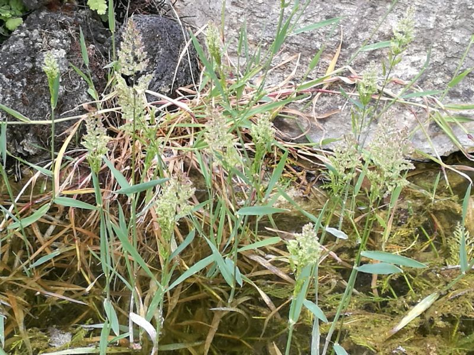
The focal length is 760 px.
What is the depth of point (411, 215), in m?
0.698
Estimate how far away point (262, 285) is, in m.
0.603
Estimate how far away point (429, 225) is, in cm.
68.6
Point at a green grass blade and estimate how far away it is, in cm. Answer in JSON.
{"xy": [132, 251], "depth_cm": 51.7}
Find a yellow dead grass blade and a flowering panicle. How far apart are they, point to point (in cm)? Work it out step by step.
Yellow dead grass blade: pixel (415, 312), depth: about 55.7 cm
Flowering panicle: pixel (132, 69), depth: about 50.9 cm
Difference in the image plane: about 26.3 cm
Depth difference = 55.7 - 50.9 = 4.8 cm
Distance = sqrt(difference in the image plane^2 + depth difference^2) = sqrt(26.3^2 + 4.8^2) = 26.7 cm
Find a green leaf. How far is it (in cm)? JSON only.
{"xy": [393, 259], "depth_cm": 50.2}
